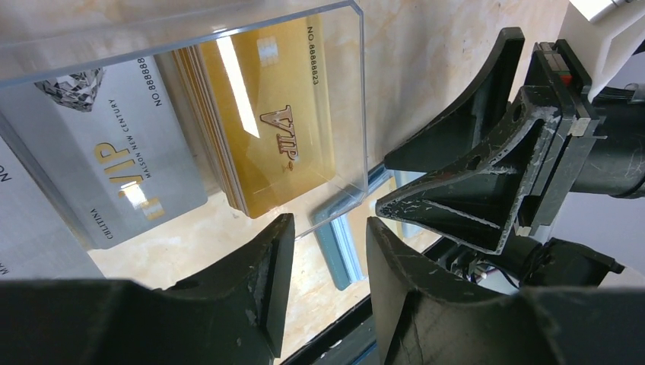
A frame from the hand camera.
i need the depth for the point at (x=515, y=38)
Use a full sentence. Answer: The camera is separated from the point at (x=515, y=38) by 7.3 inches.
For my depth test, please say which of the point at (x=226, y=229) and the point at (x=82, y=266) is the farther object. Use a full sentence. Answer: Checking the point at (x=226, y=229) against the point at (x=82, y=266), the farther from the camera turns out to be the point at (x=226, y=229).
The point at (x=42, y=287) is how far from the camera? Use a full sentence. Answer: The point at (x=42, y=287) has a depth from the camera of 1.3 inches.
Camera-wise, the point at (x=396, y=29) or the point at (x=468, y=183), which is closer? Use a full sentence. Answer: Comparing how far the point at (x=396, y=29) and the point at (x=468, y=183) are from the camera, the nearer is the point at (x=468, y=183).
What is the distance between the camera and the point at (x=217, y=241)? Use a full sentence. Answer: From the lens, the point at (x=217, y=241) is about 8.1 inches away.
